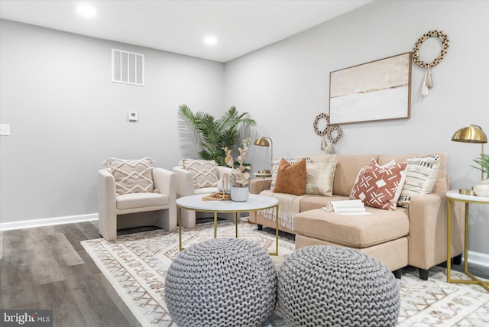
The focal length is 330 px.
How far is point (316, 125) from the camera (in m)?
4.031
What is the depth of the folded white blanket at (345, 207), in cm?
249.2
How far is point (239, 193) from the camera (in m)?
2.688
